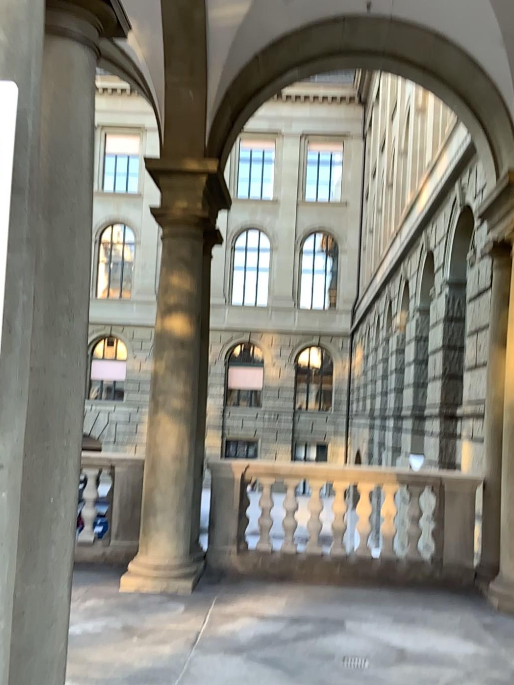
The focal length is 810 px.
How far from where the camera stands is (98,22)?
10.8 ft

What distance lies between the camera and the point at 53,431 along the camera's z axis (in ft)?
10.1

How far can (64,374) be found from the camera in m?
3.10

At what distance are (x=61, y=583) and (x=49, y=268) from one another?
121 cm

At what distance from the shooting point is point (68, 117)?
3238 millimetres

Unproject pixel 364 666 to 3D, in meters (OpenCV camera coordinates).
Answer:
(0.62, 1.88, 4.63)

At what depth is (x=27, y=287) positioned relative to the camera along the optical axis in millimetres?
2943

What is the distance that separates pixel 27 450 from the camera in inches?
118

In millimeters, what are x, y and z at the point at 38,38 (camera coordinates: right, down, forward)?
(-718, -1000, 2668)

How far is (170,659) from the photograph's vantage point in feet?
15.1

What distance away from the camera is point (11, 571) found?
8.49ft

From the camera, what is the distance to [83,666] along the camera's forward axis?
14.4ft

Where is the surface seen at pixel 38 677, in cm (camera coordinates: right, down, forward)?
(-83, 127, 305)
